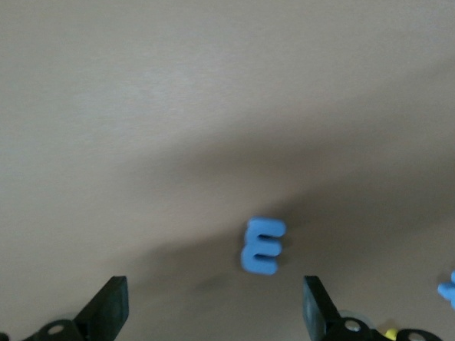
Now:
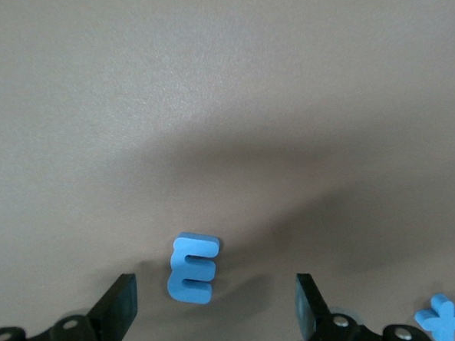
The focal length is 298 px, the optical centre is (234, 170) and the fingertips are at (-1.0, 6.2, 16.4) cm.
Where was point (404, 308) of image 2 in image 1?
[429, 281]
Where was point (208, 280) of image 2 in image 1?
[275, 255]
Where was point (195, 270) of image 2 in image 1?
[264, 247]
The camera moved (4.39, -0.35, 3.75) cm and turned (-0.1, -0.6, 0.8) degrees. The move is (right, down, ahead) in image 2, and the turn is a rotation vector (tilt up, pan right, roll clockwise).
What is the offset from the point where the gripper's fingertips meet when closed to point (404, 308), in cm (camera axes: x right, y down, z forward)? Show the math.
In image 1: (429, 281)
Lens distortion: small
Corrected for the turn = (429, 281) rotated by (0.1, 0.6, -0.8) degrees = (435, 278)
Shift in x = 435 - 404 = 31 px
Pixels from centre = 435 - 234 = 201 px
Depth = (focal length * move right - pixels from centre * move ahead) / shift = (298 * 4.39 - 201 * 3.75) / 31 = (1308.22 - 753.75) / 31 = 554.47 / 31 = 17.9 cm
Right of the camera = (x - centre x) * depth / focal length = (404 - 234) * 17.9 / 298 = 10.2 cm
Down from the camera = (y - centre y) * depth / focal length = (308 - 170) * 17.9 / 298 = 8.3 cm
From the fingertips = (right, down, depth) - fingertips = (10.2, 8.3, 17.9) - (-1.0, 6.2, 16.4) = (11.2, 2.1, 1.5) cm
Would closing now pinch that exact spot? no
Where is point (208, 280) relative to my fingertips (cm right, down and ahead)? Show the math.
In image 1: (275, 255)
Lens distortion: small
Corrected for the turn = (275, 255) rotated by (0.1, 0.6, -0.8) degrees = (279, 254)
Shift in x = 279 - 208 = 71 px
Pixels from centre = 279 - 234 = 45 px
Depth = (focal length * move right - pixels from centre * move ahead) / shift = (298 * 4.39 - 45 * 3.75) / 71 = (1308.22 - 168.75) / 71 = 1139.47 / 71 = 16.0 cm
Right of the camera = (x - centre x) * depth / focal length = (208 - 234) * 16.0 / 298 = -1.4 cm
Down from the camera = (y - centre y) * depth / focal length = (280 - 170) * 16.0 / 298 = 5.9 cm
From the fingertips = (right, down, depth) - fingertips = (-1.4, 5.9, 16.0) - (-1.0, 6.2, 16.4) = (-0.4, -0.3, -0.4) cm
Would closing now pinch that exact spot? yes
